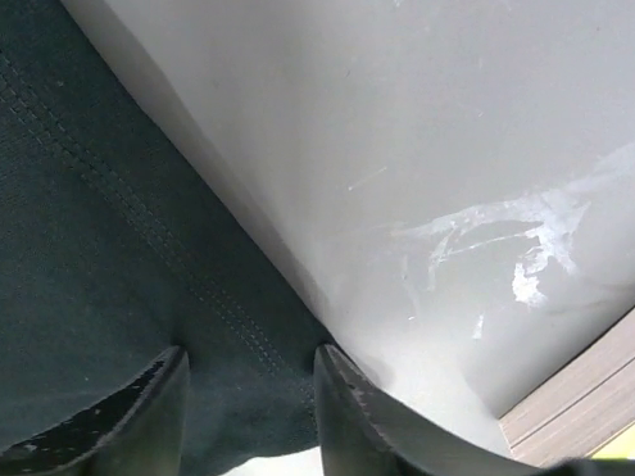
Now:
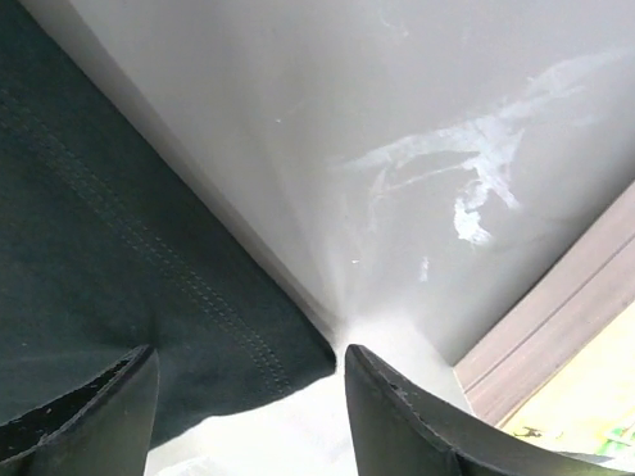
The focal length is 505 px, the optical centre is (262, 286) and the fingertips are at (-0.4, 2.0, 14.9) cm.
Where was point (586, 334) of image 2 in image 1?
out of view
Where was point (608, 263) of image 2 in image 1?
out of view
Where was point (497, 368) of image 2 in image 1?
[546, 427]
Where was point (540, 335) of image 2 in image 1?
[594, 398]
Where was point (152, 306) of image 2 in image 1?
[210, 349]
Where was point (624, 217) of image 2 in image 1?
out of view
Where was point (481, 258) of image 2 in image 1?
[537, 319]
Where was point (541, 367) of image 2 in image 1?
[596, 431]
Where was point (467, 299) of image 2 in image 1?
[519, 357]
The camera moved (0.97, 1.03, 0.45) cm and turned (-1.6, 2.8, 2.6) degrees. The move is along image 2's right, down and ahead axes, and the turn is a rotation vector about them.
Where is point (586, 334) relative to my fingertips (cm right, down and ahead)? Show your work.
Same point in image 1: out of view, so can't triangulate
Depth ≈ 13.5 cm
Right of the camera = (x − centre x) × depth ÷ focal length = (586 − 262) × 13.5 ÷ 505 = 8.7 cm
Down from the camera = (y − centre y) × depth ÷ focal length = (334 − 286) × 13.5 ÷ 505 = 1.3 cm
Offset = (right, down, depth) − fingertips = (8.7, 1.3, 13.5) − (-0.4, 2.0, 14.9) = (9.1, -0.7, -1.4) cm
Would the fingertips close on that exact spot? no
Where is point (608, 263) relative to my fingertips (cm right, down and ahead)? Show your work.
Same point in image 1: out of view, so can't triangulate
Depth ≈ 13.3 cm
Right of the camera ≈ 9.3 cm
Down from the camera ≈ -0.6 cm
Offset = (right, down, depth) − fingertips = (9.3, -0.6, 13.3) − (-0.4, 2.0, 14.9) = (9.7, -2.6, -1.6) cm
Would the fingertips close on that exact spot? no
